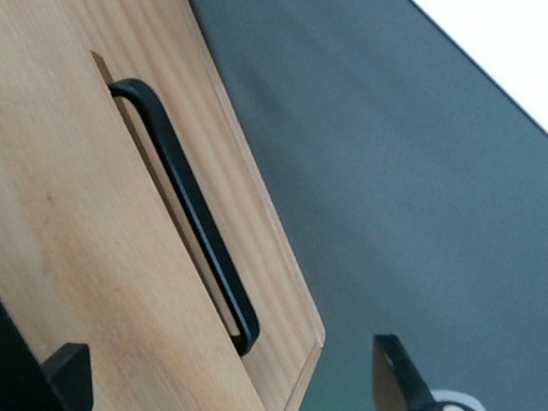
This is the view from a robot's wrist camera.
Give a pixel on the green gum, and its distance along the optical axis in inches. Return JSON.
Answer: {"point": null, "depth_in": null}
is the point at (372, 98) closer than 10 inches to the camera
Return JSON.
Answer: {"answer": false}
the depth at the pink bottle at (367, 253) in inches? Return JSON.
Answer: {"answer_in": null}
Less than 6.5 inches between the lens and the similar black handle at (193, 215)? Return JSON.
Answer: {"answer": false}
